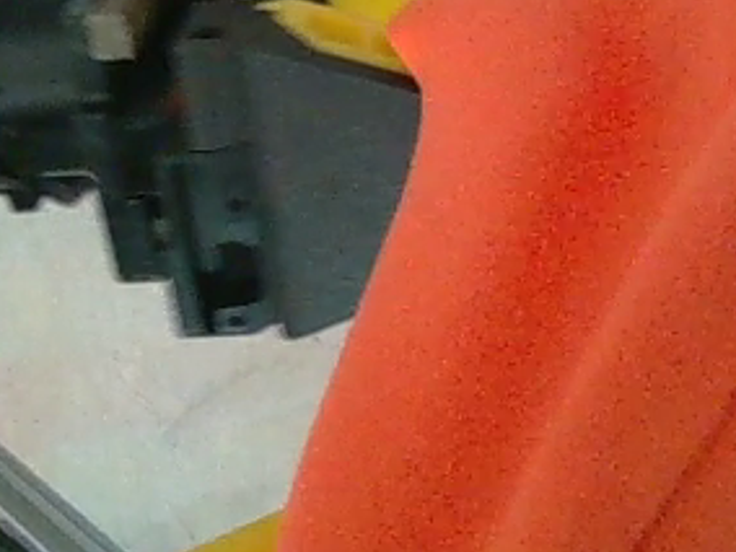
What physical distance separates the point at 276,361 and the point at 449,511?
34.4cm

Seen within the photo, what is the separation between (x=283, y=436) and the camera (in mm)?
422

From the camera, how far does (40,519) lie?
588 millimetres

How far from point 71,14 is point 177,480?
0.321 meters

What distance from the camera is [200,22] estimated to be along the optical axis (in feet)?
0.567

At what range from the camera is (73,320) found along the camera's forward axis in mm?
541

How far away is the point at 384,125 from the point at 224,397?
30.0 centimetres

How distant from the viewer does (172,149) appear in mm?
193

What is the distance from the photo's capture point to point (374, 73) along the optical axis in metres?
0.166

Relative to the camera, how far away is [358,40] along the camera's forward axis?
175 mm

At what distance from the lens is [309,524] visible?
0.266 ft

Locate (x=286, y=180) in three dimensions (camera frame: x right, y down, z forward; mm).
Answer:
(-14, -17, 175)

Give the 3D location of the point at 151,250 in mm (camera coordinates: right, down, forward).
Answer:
(-44, -5, 208)

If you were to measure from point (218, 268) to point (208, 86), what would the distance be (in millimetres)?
39

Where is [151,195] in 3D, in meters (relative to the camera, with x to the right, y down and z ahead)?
(-0.043, -0.016, 0.201)

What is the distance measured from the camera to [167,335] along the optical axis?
47.8 centimetres
